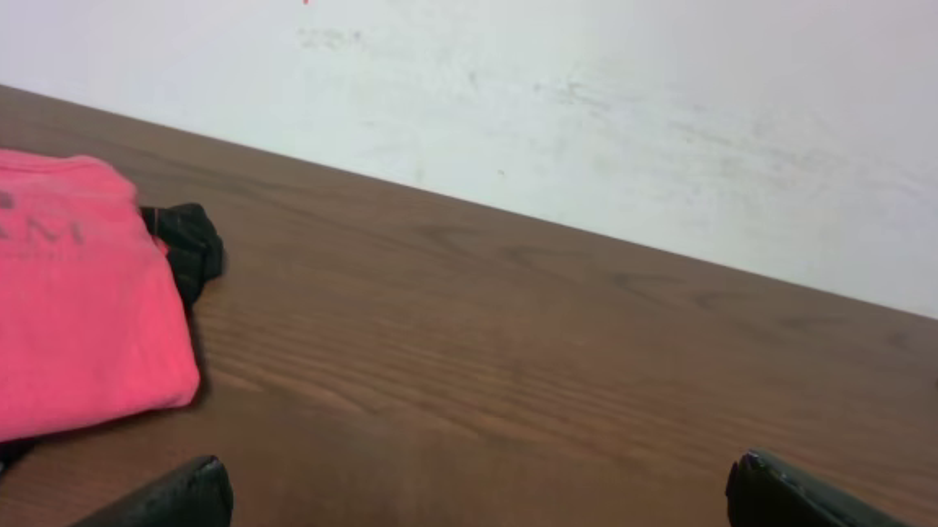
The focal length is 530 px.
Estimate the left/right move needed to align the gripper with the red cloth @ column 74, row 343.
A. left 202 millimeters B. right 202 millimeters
A
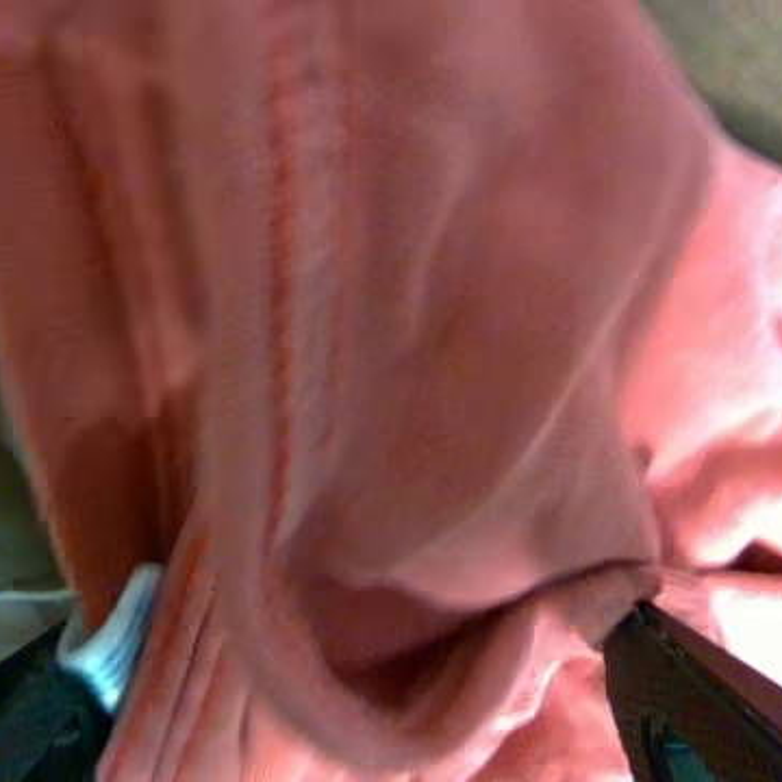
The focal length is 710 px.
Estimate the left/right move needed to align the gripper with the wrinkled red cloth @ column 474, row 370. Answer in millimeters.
Right 15 millimeters.
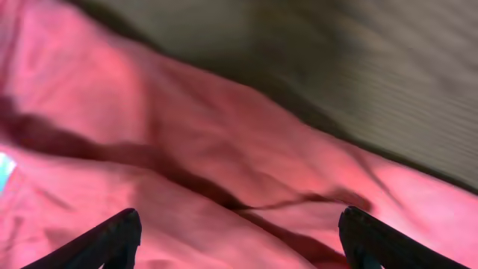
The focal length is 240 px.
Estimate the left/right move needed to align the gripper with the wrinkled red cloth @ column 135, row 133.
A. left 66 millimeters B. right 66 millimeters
A
